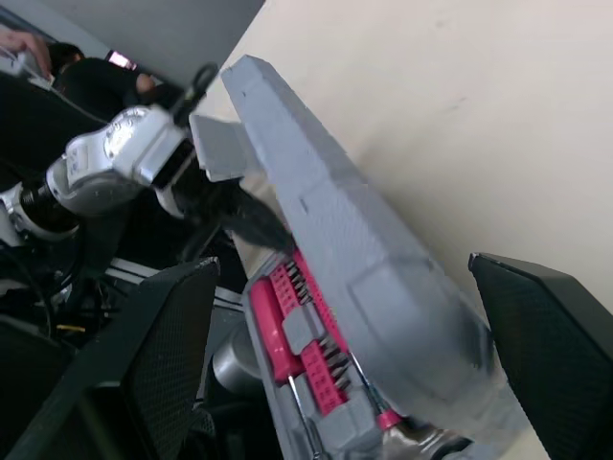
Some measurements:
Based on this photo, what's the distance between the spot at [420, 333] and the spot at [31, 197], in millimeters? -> 387 mm
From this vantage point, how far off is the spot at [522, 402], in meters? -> 0.077 m
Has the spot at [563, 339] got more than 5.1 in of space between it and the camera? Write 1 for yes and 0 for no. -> 0
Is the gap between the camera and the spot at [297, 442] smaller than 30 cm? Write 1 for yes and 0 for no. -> 1
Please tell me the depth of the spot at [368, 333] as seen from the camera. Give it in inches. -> 3.5 in
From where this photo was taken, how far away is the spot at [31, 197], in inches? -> 13.4 in
